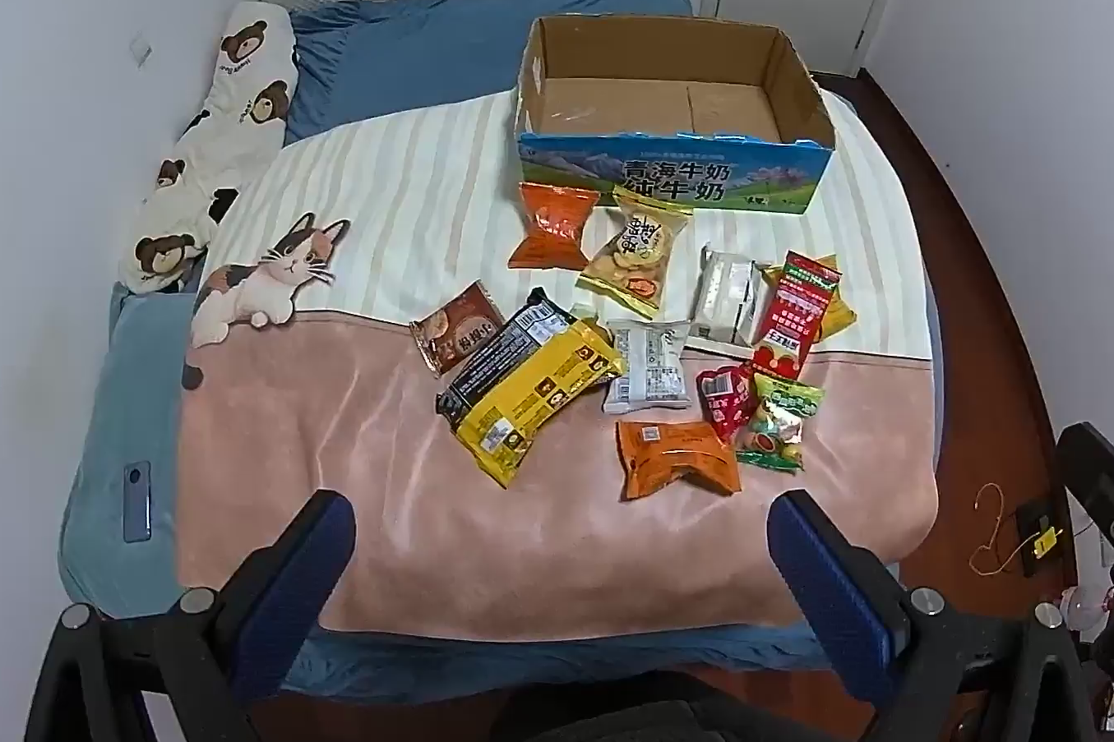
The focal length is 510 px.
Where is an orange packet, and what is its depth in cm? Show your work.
Position in the image: (557, 211)
Edge pixels: (547, 267), (560, 186)
Apparent span = √((560 − 547)² + (267 − 186)²) = 82 px
True span ≈ 8.4 cm
Distance = focal length × true span / apparent span = 510 × 8.4 / 82 = 52.2 cm
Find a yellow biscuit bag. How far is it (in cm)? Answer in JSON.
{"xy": [626, 271], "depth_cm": 48.5}
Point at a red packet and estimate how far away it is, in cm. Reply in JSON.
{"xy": [803, 293], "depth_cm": 43.7}
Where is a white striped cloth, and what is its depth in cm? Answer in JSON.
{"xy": [424, 186], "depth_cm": 54.7}
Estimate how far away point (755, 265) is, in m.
0.479
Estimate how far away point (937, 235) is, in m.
1.444
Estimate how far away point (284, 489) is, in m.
0.414
